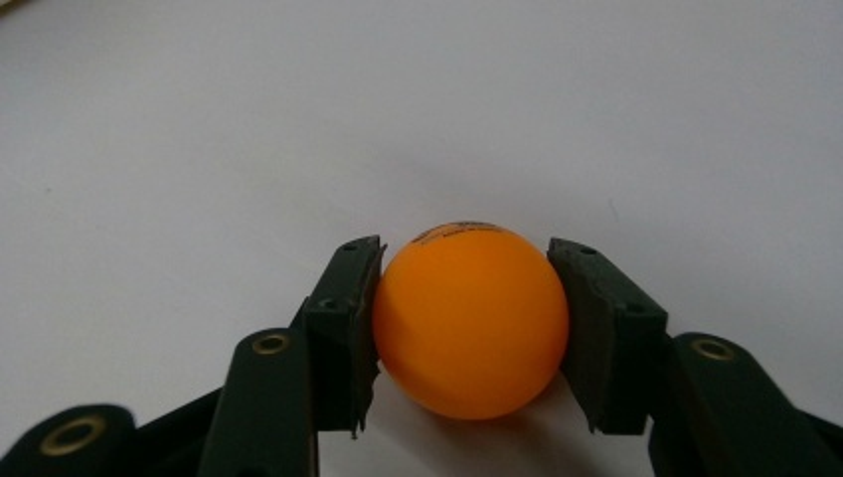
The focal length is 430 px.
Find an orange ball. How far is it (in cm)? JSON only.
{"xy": [470, 313], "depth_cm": 6.9}
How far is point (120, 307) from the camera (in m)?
0.124
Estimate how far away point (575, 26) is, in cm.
16.9
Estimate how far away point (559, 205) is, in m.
0.126
